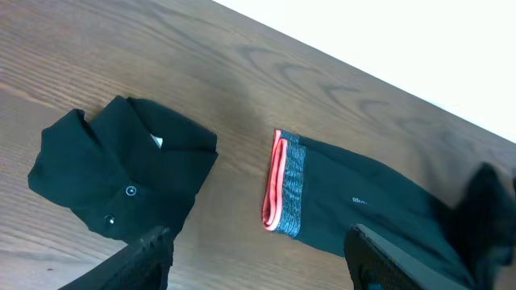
- what sideways move puts the gripper in line with the waistband at <281, 189>?
1. 4 cm to the right 2. 4 cm to the left
- 1
- How far ahead, along the approach direction, is the waistband at <281, 189> from the gripper fingers?
1. 28 cm 2. 15 cm 3. 8 cm
- 1
